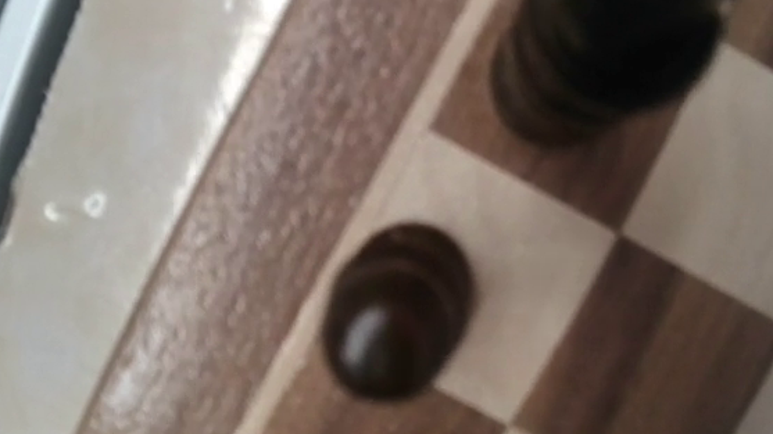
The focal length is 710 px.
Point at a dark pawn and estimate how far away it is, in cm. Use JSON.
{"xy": [398, 309], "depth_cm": 5.5}
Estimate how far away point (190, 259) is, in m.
0.099
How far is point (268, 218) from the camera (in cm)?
9.8
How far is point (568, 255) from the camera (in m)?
0.094
